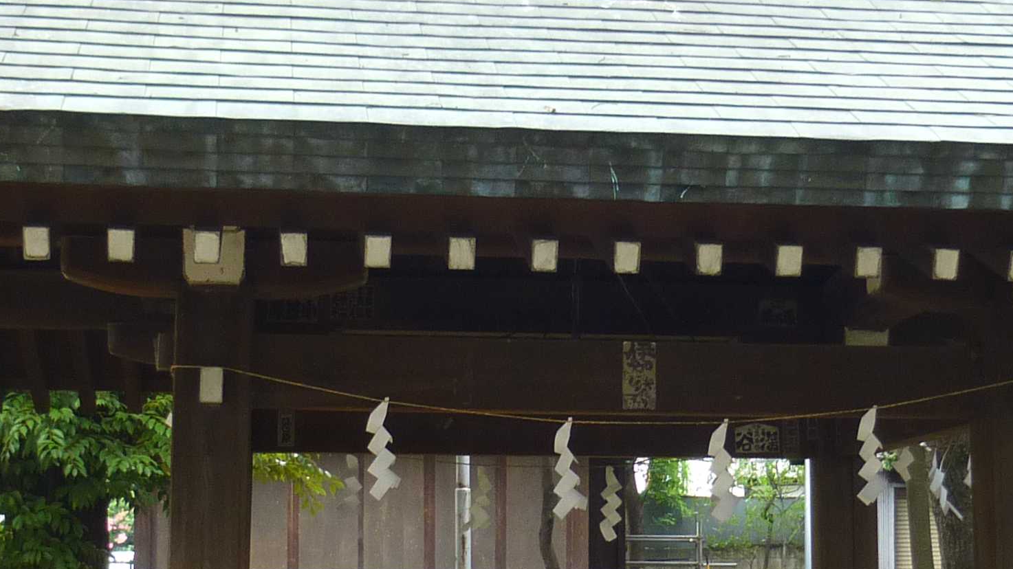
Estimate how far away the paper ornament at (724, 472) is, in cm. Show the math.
Opposite edges: (722, 421), (727, 521)
Physical span ≈ 27.0 cm
Span in pixels = √((727 − 722)² + (521 − 421)²) = 100 px
Focal length ≈ 2140 px
Distance from the camera = focal length × physical span / span in pixels = 2140 × 27.0 / 100 = 577.8 cm
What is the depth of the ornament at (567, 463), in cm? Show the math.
Opposite edges: (570, 418), (567, 515)
Physical span ≈ 27.9 cm
Span in pixels = √((570 − 567)² + (515 − 418)²) = 97 px
Distance from the camera = focal length × physical span / span in pixels = 2140 × 27.9 / 97 = 615.5 cm
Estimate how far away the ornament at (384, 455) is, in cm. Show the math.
Opposite edges: (373, 405), (385, 498)
Physical span ≈ 24.6 cm
Span in pixels = √((385 − 373)² + (498 − 405)²) = 94 px
Distance from the camera = focal length × physical span / span in pixels = 2140 × 24.6 / 94 = 560.0 cm
